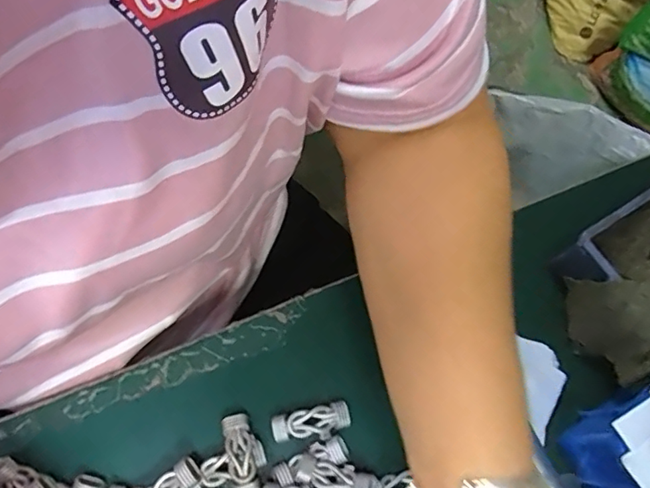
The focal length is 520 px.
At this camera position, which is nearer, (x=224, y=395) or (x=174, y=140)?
(x=174, y=140)

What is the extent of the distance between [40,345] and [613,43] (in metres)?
1.612

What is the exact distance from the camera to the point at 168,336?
15.64 inches

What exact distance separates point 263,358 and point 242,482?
72mm

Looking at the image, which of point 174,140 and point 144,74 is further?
point 174,140

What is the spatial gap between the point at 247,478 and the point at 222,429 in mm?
34

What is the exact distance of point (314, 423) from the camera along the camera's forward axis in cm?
30.9

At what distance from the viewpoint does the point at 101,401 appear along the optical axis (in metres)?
0.309

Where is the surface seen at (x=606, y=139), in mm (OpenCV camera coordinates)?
(335, -124, 613)

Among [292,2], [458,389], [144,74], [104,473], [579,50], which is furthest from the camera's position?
[579,50]

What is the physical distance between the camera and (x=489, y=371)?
218 millimetres

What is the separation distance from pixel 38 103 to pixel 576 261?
0.304m

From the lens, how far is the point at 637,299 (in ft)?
0.989

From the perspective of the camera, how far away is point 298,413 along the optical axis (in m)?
0.310

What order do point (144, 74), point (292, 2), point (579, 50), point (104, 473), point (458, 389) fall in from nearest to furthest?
point (144, 74)
point (292, 2)
point (458, 389)
point (104, 473)
point (579, 50)

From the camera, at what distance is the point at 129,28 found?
0.155 metres

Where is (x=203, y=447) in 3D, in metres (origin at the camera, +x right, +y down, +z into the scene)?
(-0.072, 0.121, 0.307)

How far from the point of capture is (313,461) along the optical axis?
30.1 centimetres

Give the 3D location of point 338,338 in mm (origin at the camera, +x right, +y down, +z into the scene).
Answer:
(9, 61, 333)

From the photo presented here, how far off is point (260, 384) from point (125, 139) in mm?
185

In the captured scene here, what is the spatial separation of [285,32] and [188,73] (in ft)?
0.162

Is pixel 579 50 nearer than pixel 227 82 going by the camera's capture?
No

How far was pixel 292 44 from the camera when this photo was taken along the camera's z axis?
0.202 m
